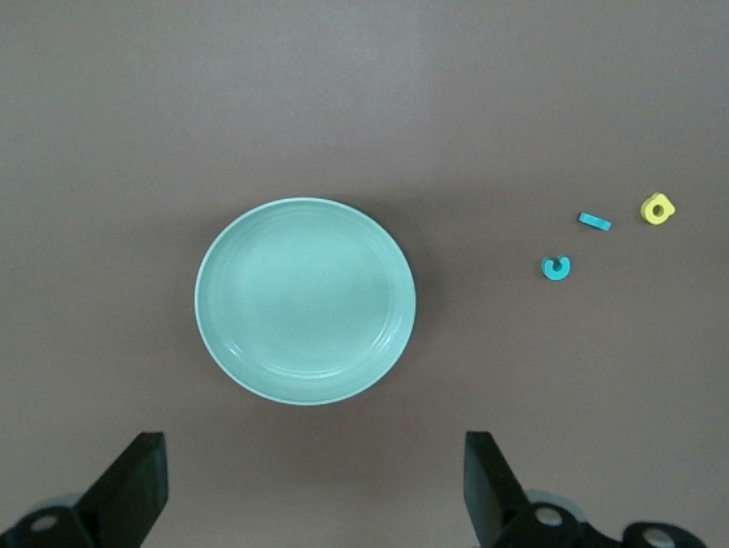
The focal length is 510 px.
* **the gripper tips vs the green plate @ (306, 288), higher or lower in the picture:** Lower
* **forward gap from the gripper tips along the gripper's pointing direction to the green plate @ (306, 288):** 12.2 in
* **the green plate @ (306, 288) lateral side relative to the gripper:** Left
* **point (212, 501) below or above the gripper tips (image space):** Below
